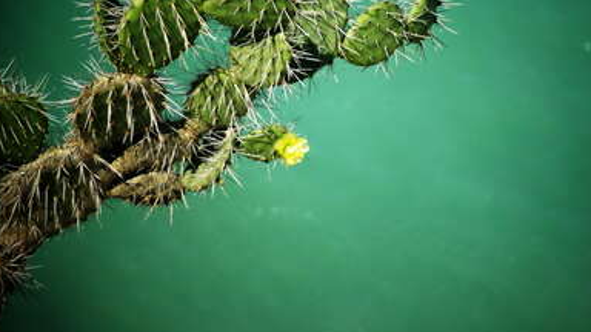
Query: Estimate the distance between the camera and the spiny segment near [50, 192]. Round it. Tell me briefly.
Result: 67cm.
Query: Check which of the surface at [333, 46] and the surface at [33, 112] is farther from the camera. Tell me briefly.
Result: That would be the surface at [333, 46].
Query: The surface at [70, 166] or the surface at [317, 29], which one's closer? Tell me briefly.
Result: The surface at [70, 166] is closer.
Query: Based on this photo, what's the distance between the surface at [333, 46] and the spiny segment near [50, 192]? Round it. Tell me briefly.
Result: About 49cm, straight-line.
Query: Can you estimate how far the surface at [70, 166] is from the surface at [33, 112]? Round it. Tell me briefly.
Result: I'd say 11cm.
